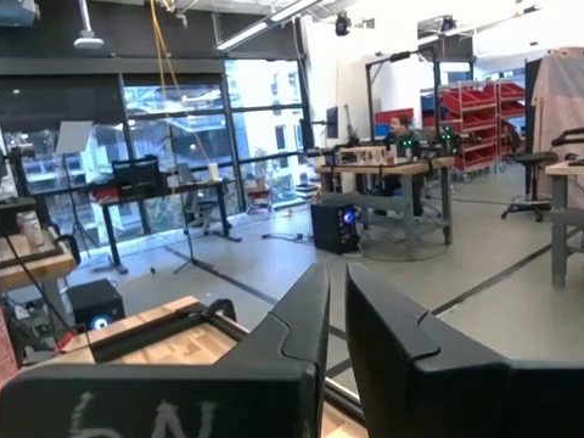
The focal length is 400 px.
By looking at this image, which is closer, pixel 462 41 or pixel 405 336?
pixel 405 336

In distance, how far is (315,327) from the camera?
0.070 meters

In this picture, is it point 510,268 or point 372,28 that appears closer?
point 510,268

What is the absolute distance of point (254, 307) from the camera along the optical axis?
2.624 metres

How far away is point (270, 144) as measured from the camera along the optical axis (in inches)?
195.60

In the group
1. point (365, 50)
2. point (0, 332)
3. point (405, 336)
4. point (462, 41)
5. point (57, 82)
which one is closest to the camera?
point (405, 336)

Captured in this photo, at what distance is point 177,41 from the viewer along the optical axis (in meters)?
4.375

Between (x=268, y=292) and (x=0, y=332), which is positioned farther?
(x=268, y=292)

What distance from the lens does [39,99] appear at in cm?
383.3

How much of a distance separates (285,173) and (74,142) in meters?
2.500

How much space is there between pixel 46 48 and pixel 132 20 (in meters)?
0.870

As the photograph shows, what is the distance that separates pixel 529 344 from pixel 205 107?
3.928 metres

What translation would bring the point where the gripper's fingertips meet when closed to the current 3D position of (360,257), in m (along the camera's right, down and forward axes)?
(0.578, 0.309, 3.267)

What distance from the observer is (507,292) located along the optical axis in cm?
248.0

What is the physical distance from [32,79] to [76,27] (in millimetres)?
668

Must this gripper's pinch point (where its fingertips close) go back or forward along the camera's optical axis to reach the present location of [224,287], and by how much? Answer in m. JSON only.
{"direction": "forward", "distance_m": 2.867}

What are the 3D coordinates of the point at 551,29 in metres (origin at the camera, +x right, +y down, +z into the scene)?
(2.983, -2.170, 4.386)

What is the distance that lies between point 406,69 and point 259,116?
179.9 cm

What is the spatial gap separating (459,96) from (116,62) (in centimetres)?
364.3

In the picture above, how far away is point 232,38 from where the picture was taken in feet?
15.033

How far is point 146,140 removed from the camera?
4.295 metres

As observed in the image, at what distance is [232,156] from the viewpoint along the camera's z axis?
15.566ft

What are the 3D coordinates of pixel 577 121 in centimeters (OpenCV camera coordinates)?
(238.7, -81.8, 319.4)

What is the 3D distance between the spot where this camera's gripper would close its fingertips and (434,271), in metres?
2.989

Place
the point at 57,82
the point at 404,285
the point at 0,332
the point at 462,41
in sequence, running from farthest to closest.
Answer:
the point at 462,41 → the point at 57,82 → the point at 404,285 → the point at 0,332

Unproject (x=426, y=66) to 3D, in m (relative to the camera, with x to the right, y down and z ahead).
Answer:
(1.448, -1.640, 4.184)

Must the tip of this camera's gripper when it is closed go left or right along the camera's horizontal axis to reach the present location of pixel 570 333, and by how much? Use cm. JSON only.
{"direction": "right", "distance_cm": 142.5}
